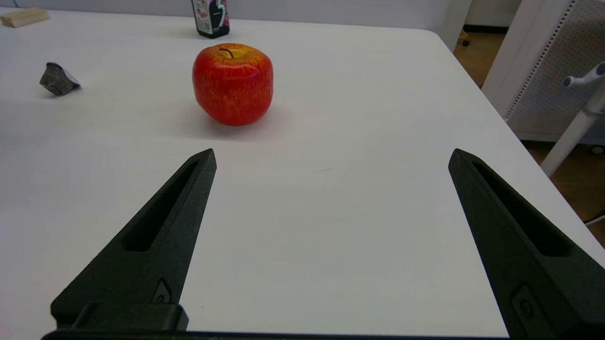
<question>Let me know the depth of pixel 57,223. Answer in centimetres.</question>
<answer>24.7</answer>
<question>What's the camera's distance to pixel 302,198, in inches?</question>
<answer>10.9</answer>
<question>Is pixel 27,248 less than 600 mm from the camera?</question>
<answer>yes</answer>
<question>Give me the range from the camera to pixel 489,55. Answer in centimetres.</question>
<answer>229.0</answer>
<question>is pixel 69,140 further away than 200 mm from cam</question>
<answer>yes</answer>
